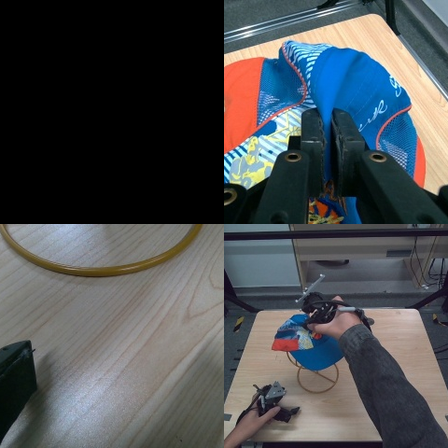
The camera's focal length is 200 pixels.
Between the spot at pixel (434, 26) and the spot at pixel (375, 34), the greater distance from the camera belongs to the spot at pixel (434, 26).
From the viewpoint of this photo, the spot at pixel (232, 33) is 116.0 cm away.
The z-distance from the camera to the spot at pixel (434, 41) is 145.2 cm.
